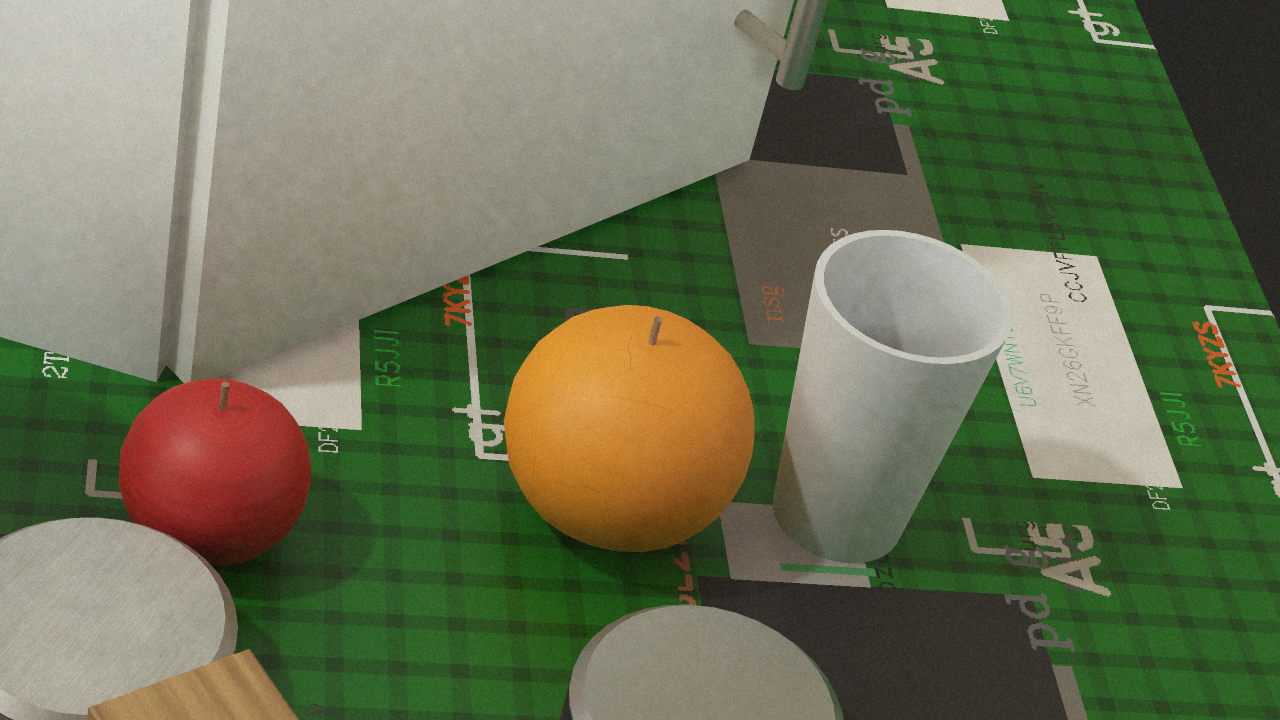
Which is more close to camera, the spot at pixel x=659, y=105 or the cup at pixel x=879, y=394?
cup at pixel x=879, y=394
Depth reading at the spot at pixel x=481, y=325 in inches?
35.4
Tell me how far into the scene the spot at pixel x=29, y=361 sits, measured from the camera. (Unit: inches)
33.1
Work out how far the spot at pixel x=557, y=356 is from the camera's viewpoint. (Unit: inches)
31.2
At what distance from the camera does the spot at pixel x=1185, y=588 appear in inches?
34.2
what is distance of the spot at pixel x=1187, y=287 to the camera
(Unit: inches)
39.5
